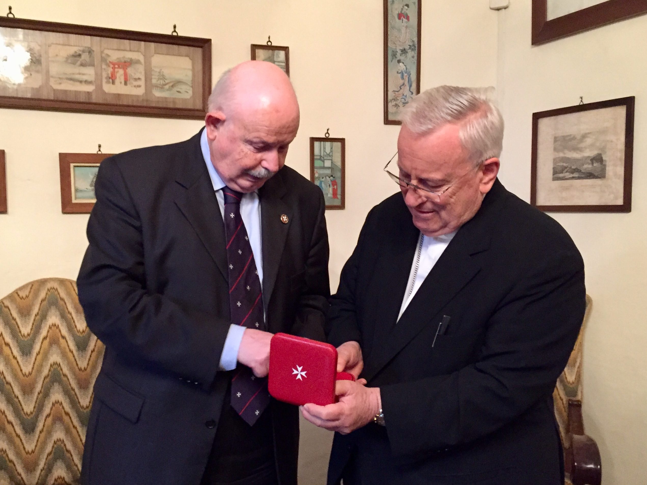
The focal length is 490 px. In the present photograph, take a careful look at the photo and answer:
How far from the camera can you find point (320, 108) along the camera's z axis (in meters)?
2.58

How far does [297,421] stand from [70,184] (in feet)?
4.76

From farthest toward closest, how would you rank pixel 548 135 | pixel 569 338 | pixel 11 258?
1. pixel 548 135
2. pixel 11 258
3. pixel 569 338

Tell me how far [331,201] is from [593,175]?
1.30m

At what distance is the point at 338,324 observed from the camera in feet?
5.16

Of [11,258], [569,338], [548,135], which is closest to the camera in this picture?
[569,338]

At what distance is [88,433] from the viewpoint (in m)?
1.43

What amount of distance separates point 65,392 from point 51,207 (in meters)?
0.81

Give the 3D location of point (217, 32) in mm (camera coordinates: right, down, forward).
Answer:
(-514, -1020, 2356)

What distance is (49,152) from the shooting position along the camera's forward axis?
2141mm

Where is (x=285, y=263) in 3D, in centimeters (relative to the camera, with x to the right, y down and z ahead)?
(-12, 7, 148)

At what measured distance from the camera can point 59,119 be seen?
2.15 meters

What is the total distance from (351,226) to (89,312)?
5.38 ft

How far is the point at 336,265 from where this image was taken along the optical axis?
8.83 ft

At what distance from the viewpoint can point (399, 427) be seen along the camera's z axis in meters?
1.25

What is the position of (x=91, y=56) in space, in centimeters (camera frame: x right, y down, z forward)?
(-103, -83, 216)

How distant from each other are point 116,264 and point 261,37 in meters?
1.61

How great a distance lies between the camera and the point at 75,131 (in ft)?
7.12

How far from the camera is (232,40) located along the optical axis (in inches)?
93.8

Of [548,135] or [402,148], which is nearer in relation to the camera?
[402,148]

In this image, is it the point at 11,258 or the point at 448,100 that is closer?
the point at 448,100

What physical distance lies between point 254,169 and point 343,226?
53.9 inches

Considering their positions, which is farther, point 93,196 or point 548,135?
point 548,135
